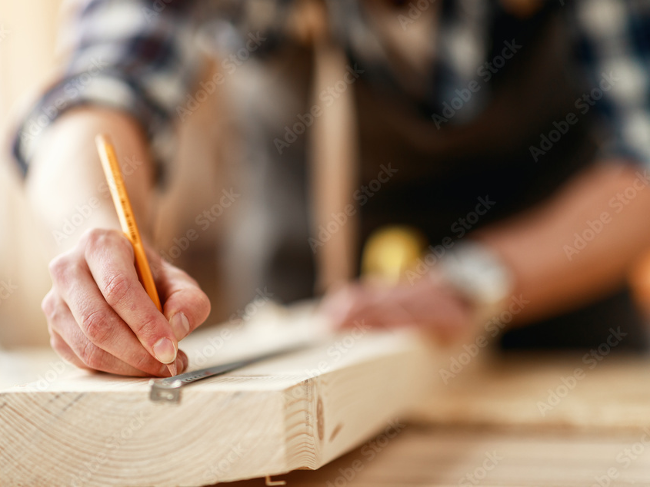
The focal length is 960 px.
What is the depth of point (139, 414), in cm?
46.3
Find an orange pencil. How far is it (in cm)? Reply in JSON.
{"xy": [128, 222], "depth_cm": 50.5}
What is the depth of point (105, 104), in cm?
70.7
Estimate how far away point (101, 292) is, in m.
0.487
